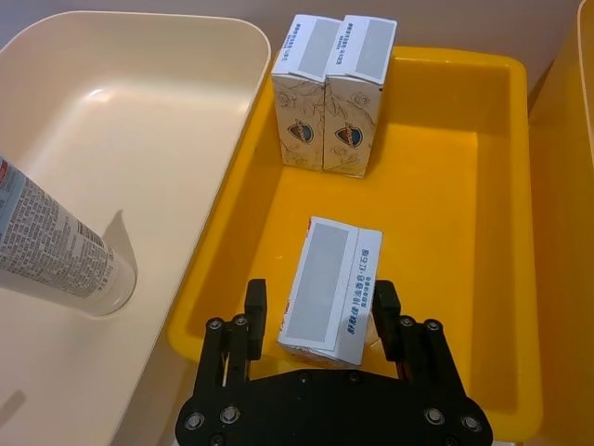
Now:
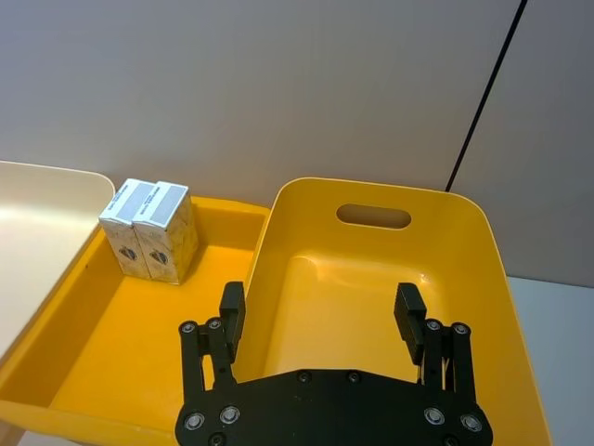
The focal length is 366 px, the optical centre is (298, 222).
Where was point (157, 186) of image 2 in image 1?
[347, 22]
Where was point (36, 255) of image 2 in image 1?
[165, 141]
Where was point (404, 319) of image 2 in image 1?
on the gripper
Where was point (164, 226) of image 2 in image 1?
[380, 81]
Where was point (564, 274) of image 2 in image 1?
out of view
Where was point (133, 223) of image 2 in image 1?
[327, 79]
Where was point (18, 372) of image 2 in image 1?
[203, 298]
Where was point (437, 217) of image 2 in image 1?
out of view
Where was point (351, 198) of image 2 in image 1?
out of view
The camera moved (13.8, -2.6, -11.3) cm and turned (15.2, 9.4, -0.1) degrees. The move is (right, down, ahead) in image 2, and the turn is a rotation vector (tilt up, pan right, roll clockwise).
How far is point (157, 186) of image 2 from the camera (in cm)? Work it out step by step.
Same point in image 1: (347, 22)
Lens distortion: small
Corrected for the turn = (347, 22) rotated by (-15.2, -9.4, 0.1) degrees = (285, 136)
Shift in x = 285 − 157 = 128 px
Pixels from centre = 285 − 298 = -13 px
Depth = (focal length × move right − pixels from centre × move ahead) / shift = (366 × 13.8 − (-13) × (-11.3)) / 128 = (5050.8 − 146.9) / 128 = 4903.9 / 128 = 38.3 cm
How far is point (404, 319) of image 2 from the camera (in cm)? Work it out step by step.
Same point in image 1: it moves with the camera, so can't triangulate
Depth by eye ≈ 15.8 cm
